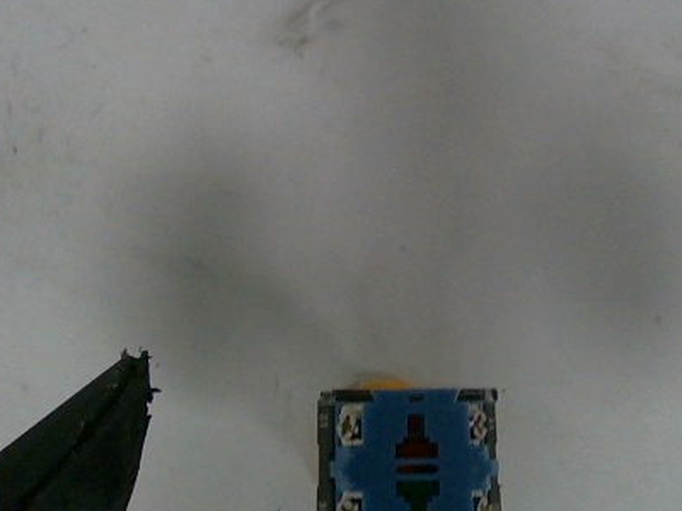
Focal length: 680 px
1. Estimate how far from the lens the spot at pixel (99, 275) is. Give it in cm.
20.9 centimetres.
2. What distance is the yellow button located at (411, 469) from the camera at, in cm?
12.8 centimetres.
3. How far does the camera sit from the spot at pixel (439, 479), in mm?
127 millimetres.
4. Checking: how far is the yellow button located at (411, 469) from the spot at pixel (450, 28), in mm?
158 millimetres.
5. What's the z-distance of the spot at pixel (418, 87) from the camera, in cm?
22.4 centimetres.
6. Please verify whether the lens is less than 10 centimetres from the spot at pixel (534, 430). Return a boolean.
False
